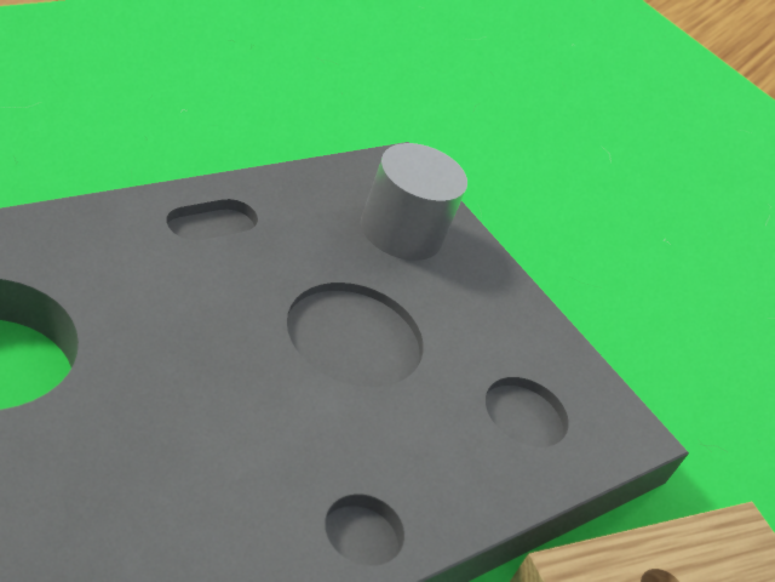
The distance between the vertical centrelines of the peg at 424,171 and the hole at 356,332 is 4.8 cm.
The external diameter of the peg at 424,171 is 2.6 cm.
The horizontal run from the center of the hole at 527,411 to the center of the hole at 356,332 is 4.9 cm.
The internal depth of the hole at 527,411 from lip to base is 0.4 cm.
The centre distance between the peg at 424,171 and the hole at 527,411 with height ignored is 7.1 cm.
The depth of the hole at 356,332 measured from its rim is 0.3 cm.
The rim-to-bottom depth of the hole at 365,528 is 0.5 cm.
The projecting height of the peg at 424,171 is 2.3 cm.
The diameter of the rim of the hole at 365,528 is 1.8 cm.
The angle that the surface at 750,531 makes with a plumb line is 90°.
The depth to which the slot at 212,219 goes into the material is 0.4 cm.
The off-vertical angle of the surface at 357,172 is 90°.
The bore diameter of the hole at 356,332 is 3.7 cm.
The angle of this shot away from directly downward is 49°.
